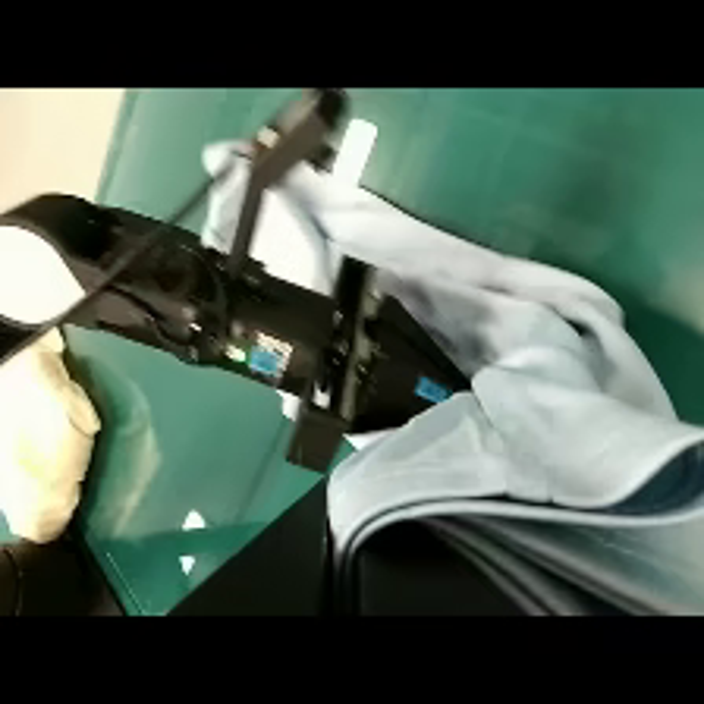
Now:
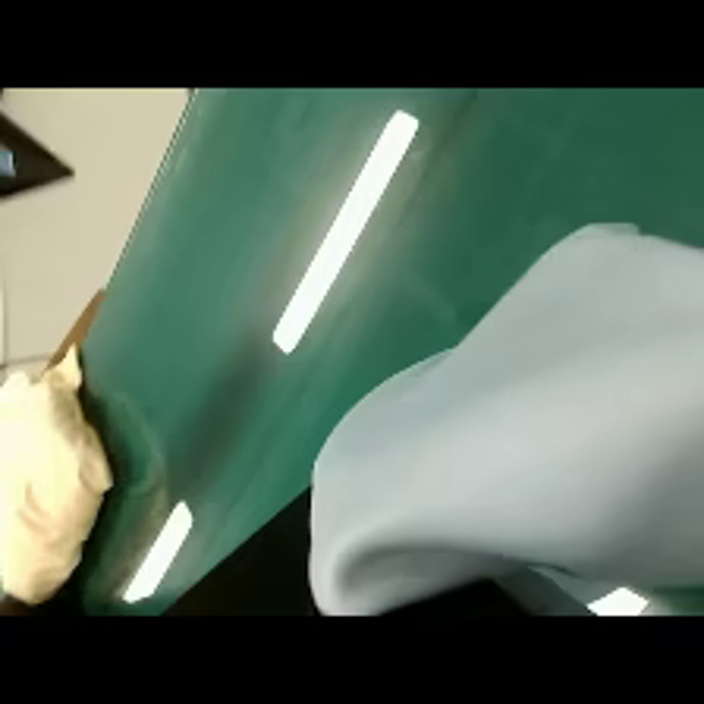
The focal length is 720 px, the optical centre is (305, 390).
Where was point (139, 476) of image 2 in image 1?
[125, 418]
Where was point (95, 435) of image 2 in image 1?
[81, 389]
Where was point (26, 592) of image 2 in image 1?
[35, 532]
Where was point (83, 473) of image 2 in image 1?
[73, 418]
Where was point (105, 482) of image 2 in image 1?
[93, 425]
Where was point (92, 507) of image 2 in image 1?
[85, 449]
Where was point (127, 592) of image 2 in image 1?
[125, 522]
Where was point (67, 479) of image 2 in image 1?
[59, 425]
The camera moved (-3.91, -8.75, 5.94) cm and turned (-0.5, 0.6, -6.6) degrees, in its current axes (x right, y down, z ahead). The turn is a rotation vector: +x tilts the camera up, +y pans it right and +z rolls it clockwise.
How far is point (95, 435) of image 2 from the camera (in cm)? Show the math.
In image 1: (81, 389)
Lens distortion: small
With the camera's turn undone = (81, 389) rotated by (0.5, -0.6, 6.6) degrees = (75, 356)
Parallax in y = 356 - 435 = -79 px
Pixels from centre = 356 - 390 = -34 px
Depth = (focal length * move down - pixels from centre * move ahead) / parallax = (720 * (-8.75) - (-34) * 5.94) / (-79) = (-6300 - (-201.96)) / (-79) = -6098.04 / (-79) = 77.2 cm
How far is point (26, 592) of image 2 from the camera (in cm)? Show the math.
In image 1: (35, 532)
Lens distortion: small
With the camera's turn undone = (35, 532) rotated by (0.5, -0.6, 6.6) degrees = (13, 494)
Parallax in y = 494 - 592 = -98 px
Pixels from centre = 494 - 390 = 104 px
Depth = (focal length * move down - pixels from centre * move ahead) / parallax = (720 * (-8.75) - 104 * 5.94) / (-98) = (-6300 - 617.76) / (-98) = -6917.76 / (-98) = 70.6 cm
